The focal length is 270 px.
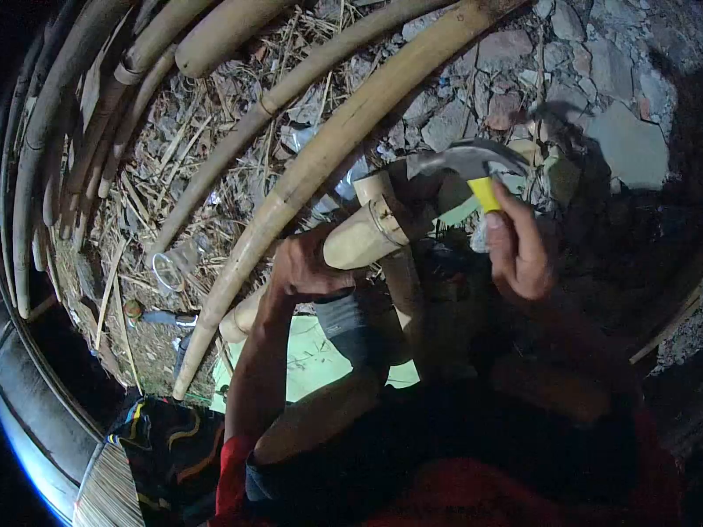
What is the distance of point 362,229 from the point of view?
0.33 metres

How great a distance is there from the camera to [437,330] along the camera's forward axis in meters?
0.50

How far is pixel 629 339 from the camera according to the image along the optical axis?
412 millimetres

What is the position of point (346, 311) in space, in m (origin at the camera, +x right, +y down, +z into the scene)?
(-0.009, 0.085, 0.476)

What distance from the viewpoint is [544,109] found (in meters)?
0.28

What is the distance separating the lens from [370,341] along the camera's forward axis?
0.52m

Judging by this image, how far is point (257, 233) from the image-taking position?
1.418 ft

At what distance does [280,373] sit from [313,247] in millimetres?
184

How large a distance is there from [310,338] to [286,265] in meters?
0.30

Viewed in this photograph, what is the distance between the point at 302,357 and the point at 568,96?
77.7cm

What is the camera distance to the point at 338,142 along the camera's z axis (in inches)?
13.27

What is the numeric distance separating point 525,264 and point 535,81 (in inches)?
11.95

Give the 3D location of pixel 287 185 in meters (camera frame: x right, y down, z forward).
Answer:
(-0.096, -0.113, 0.379)

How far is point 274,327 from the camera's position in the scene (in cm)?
34.9

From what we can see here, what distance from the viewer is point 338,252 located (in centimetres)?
35.8

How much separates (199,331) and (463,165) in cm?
71.0

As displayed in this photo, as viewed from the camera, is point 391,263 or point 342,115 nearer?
point 342,115

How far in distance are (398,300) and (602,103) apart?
1.729 feet

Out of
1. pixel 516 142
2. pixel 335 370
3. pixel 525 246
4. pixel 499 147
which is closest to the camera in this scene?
pixel 499 147

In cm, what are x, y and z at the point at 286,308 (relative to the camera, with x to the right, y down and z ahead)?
(-9.1, 6.2, 36.5)

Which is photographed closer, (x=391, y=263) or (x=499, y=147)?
(x=499, y=147)

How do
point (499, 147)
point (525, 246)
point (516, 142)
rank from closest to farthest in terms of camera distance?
point (499, 147)
point (525, 246)
point (516, 142)
